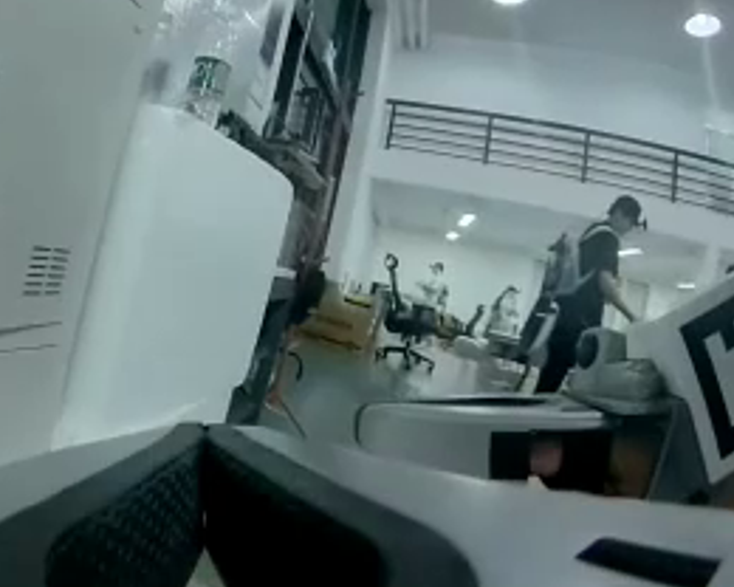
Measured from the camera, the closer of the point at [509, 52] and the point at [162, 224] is the point at [162, 224].
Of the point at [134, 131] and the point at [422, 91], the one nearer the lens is the point at [134, 131].
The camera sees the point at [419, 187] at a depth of 19.0 ft.
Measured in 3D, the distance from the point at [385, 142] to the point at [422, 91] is 3.0 ft.
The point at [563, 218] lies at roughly 19.1 ft from the camera.
